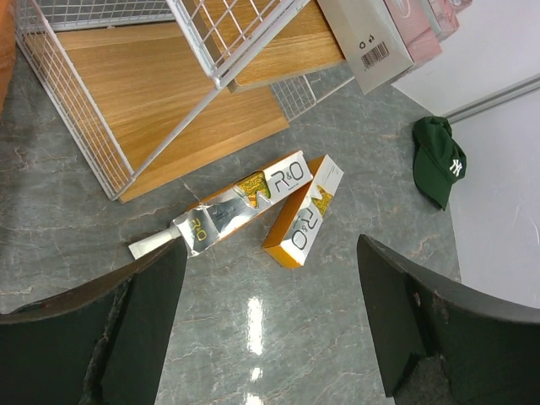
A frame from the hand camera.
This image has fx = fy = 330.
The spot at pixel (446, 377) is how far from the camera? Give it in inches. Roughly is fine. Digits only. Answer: 3
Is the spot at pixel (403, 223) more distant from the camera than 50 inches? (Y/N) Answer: N
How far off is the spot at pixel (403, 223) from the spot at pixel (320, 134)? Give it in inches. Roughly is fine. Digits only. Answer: 11
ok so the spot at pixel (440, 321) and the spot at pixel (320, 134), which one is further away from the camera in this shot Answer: spot at pixel (320, 134)
